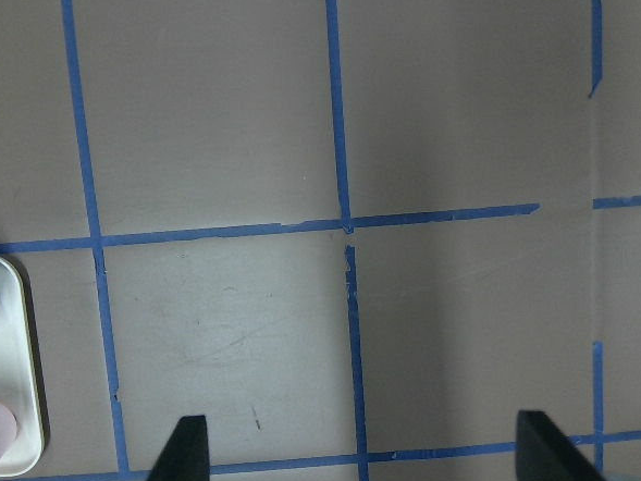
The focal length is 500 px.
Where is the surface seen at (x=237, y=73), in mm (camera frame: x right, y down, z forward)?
(-77, -155, 469)

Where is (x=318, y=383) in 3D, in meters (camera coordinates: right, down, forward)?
(-0.002, 0.143, 0.504)

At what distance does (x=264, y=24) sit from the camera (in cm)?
46.5

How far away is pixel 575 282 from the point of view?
49.5cm

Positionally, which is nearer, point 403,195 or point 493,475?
point 403,195

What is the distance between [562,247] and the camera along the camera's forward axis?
49.1 centimetres

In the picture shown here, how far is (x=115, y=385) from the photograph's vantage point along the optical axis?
0.501 metres

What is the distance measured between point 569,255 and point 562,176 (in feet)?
0.252

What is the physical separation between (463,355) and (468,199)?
0.154m

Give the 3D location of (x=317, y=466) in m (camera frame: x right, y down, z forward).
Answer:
(-0.003, 0.230, 0.513)

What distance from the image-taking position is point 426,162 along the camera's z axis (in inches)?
18.93

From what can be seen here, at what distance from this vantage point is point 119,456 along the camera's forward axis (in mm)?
509

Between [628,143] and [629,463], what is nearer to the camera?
[628,143]

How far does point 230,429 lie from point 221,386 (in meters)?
0.045

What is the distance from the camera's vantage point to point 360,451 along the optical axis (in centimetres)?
51.2

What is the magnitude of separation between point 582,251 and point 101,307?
0.472 meters

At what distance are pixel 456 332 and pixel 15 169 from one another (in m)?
0.452

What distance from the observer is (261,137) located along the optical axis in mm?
476

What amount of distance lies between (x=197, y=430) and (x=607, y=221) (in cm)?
47.6

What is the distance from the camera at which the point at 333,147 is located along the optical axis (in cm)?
47.8
